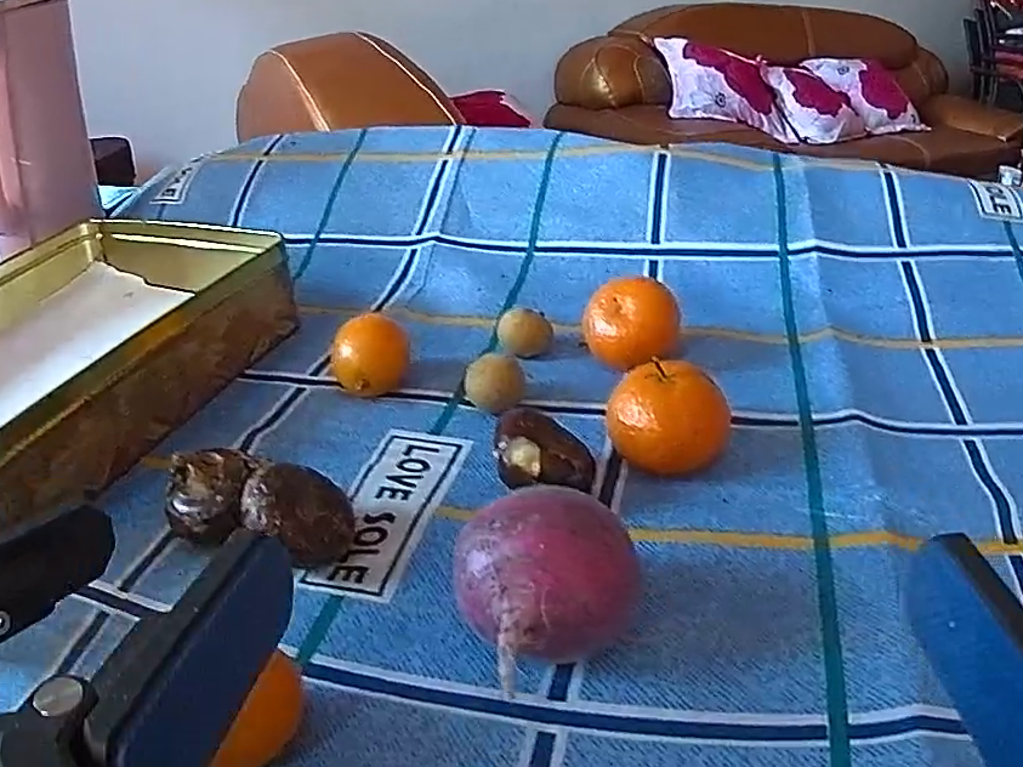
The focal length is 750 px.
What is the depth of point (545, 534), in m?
0.190
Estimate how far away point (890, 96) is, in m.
2.851
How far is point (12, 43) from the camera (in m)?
0.386
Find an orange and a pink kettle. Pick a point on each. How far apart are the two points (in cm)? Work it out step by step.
Orange: at (665, 416), depth ≈ 27.5 cm
Pink kettle: at (18, 158), depth ≈ 41.8 cm
Gap in the image plane ≈ 47.9 cm
Depth gap = 41.8 - 27.5 = 14.3 cm
Total distance = sqrt(gap in the image plane^2 + depth gap^2) = sqrt(47.9^2 + 14.3^2) = 50.0 cm
